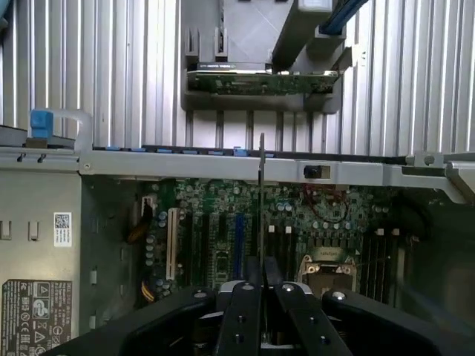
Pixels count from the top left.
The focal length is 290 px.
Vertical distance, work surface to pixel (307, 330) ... 30.7 centimeters
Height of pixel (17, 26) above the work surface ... 0.0 centimeters
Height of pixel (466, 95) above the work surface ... 0.0 centimeters
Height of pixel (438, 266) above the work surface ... 8.7 centimeters
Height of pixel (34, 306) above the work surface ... 16.4 centimeters
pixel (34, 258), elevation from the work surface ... 16.4 centimeters
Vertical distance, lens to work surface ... 38.2 centimeters
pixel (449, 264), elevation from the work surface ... 10.3 centimeters
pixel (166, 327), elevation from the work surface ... 29.5 centimeters
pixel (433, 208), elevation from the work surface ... 7.9 centimeters
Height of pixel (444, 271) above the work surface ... 9.6 centimeters
